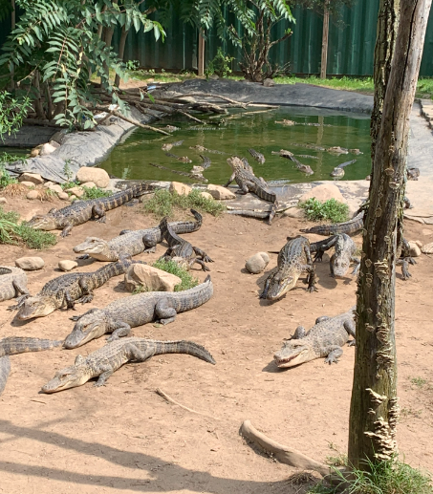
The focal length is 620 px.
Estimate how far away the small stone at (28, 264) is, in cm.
649.6
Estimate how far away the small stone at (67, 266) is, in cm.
655.1
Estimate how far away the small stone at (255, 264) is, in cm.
663.3
